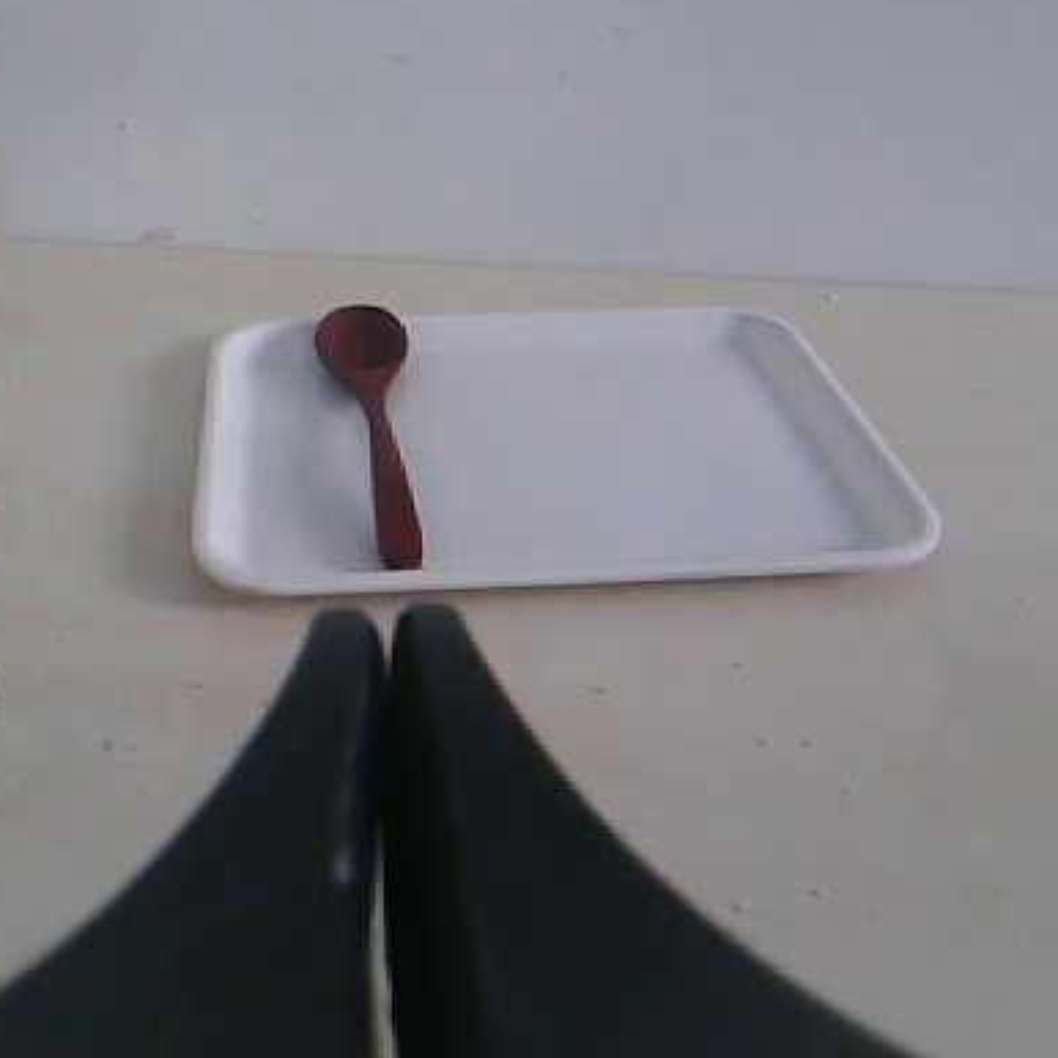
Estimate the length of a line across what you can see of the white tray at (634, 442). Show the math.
Real span ≈ 26.3 cm
Opposite edges: (201, 461), (880, 438)
Span in the image = √((880 - 201)² + (461 - 438)²) = 679 px
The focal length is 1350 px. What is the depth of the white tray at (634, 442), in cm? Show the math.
Depth = focal length · real span / span in the image = 1350 · 26.3 / 679 = 52.3 cm
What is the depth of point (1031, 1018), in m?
0.32
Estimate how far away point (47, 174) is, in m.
0.71
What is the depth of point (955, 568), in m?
0.47
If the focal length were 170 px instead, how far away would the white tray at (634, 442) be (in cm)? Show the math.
Depth = focal length · real span / span in the image = 170 · 26.3 / 679 = 6.6 cm
